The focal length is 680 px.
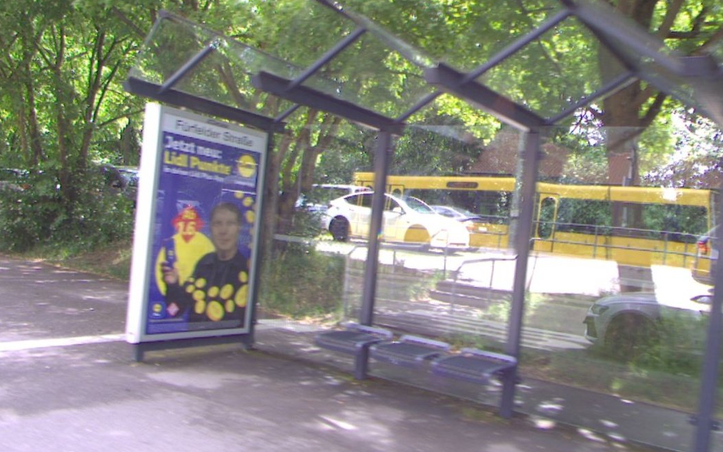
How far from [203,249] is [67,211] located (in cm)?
1067

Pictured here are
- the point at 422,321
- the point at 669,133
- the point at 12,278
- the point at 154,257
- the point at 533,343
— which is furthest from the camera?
the point at 669,133

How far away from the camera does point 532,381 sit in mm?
7004

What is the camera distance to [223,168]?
6.72 metres

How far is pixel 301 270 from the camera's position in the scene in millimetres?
12329

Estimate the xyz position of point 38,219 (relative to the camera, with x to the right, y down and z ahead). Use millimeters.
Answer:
(-6710, -101, 15273)

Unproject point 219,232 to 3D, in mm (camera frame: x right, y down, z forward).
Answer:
(-1327, 71, 6726)

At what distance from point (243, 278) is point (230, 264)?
0.21m

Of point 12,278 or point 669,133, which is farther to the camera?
point 669,133

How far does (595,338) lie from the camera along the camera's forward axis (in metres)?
8.12

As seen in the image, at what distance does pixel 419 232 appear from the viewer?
19.1m

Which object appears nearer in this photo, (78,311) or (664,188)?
(78,311)

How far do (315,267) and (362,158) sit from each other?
89.6ft

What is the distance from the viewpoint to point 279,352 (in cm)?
713

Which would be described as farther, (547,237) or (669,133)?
(547,237)

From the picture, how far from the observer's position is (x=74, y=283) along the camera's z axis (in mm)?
11721

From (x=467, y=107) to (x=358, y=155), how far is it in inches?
1392

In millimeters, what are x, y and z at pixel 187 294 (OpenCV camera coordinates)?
(-1566, 611, 6470)

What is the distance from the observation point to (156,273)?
6198mm

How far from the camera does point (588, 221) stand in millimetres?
26900

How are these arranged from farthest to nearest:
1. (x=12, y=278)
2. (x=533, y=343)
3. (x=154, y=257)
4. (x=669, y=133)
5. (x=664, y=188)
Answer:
(x=664, y=188), (x=669, y=133), (x=12, y=278), (x=533, y=343), (x=154, y=257)

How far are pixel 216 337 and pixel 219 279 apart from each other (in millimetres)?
532

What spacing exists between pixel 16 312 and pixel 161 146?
3.62 m
